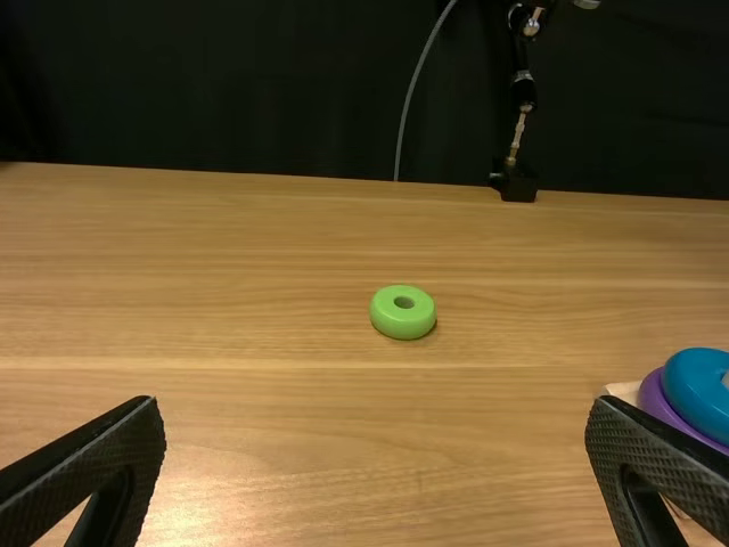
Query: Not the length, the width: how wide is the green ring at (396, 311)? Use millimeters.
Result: approx. 50mm
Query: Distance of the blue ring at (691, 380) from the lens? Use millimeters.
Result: approx. 245mm
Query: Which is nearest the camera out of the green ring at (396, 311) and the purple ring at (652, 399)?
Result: the purple ring
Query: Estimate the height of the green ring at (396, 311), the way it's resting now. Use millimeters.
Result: approx. 20mm
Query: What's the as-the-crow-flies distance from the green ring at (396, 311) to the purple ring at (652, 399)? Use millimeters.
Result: approx. 173mm
